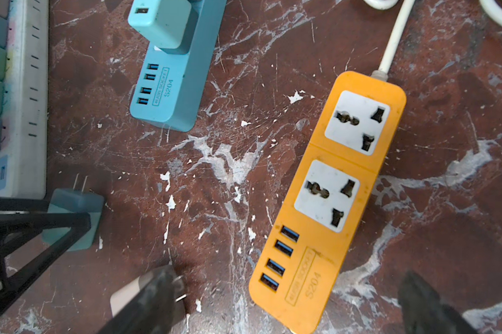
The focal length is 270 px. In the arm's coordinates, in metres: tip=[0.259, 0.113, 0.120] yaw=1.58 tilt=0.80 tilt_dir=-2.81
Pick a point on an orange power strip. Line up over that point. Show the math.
Orange power strip: pixel (329, 203)
Where the gripper would land: (326, 254)
Error right in the picture ≈ 0.003 m
Error up in the picture ≈ 0.029 m
Picture right, in the arm's axes = (cos(yaw), sin(yaw)) = (cos(1.58), sin(1.58)) = (-0.009, 1.000)
Picture up, in the arm's axes = (-sin(yaw), cos(yaw)) = (-1.000, -0.009)
Move = error right × picture right + error up × picture up = 0.003 × (-0.009, 1.000) + 0.029 × (-1.000, -0.009) = (-0.029, 0.003) m
New position = tip + move = (0.259, 0.113) + (-0.029, 0.003) = (0.230, 0.116) m
Length of the move = √((-0.029)² + 0.003²) = 0.029 m
Lined up to begin with (within 0.02 m)? 0.029 ≥ 0.02, so no
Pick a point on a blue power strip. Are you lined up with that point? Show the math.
Blue power strip: pixel (186, 60)
Where the gripper would land: (326, 254)
Error right in the picture ≈ -0.118 m
Error up in the picture ≈ 0.143 m
Picture right, in the arm's axes = (cos(yaw), sin(yaw)) = (cos(1.58), sin(1.58)) = (-0.009, 1.000)
Picture up, in the arm's axes = (-sin(yaw), cos(yaw)) = (-1.000, -0.009)
Move = error right × picture right + error up × picture up = -0.118 × (-0.009, 1.000) + 0.143 × (-1.000, -0.009) = (-0.142, -0.119) m
New position = tip + move = (0.259, 0.113) + (-0.142, -0.119) = (0.117, -0.006) m
Length of the move = √((-0.142)² + (-0.119)²) = 0.185 m
Lined up (within 0.02 m)? 0.185 ≥ 0.02, so no
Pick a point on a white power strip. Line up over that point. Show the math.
White power strip: pixel (31, 72)
Where the gripper would land: (326, 254)
Error right in the picture ≈ -0.342 m
Error up in the picture ≈ 0.169 m
Picture right, in the arm's axes = (cos(yaw), sin(yaw)) = (cos(1.58), sin(1.58)) = (-0.009, 1.000)
Picture up, in the arm's axes = (-sin(yaw), cos(yaw)) = (-1.000, -0.009)
Move = error right × picture right + error up × picture up = -0.342 × (-0.009, 1.000) + 0.169 × (-1.000, -0.009) = (-0.166, -0.344) m
New position = tip + move = (0.259, 0.113) + (-0.166, -0.344) = (0.093, -0.231) m
Length of the move = √((-0.166)² + (-0.344)²) = 0.382 m
Lined up to begin with (within 0.02 m)? 0.382 ≥ 0.02, so no
